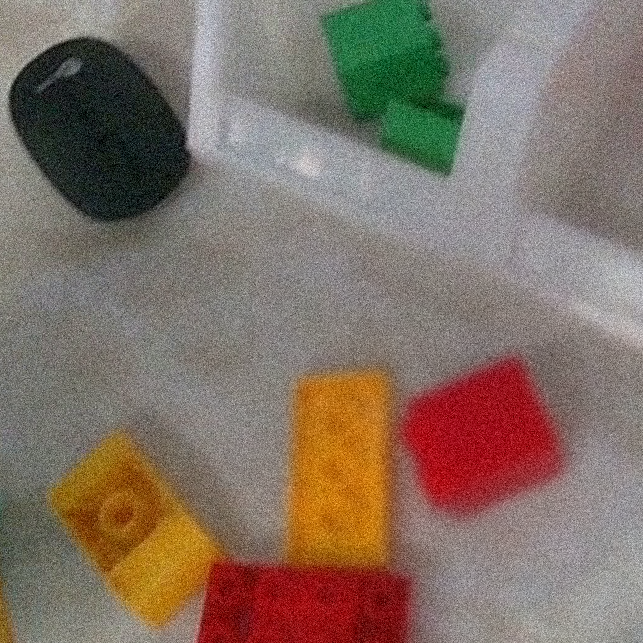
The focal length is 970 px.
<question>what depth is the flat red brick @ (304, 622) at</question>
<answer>around 28.6 centimetres</answer>
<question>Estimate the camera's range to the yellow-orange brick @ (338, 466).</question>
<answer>around 31.9 centimetres</answer>
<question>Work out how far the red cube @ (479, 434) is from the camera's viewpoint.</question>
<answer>around 29.1 centimetres</answer>
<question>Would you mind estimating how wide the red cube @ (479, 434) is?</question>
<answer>around 4.2 centimetres</answer>
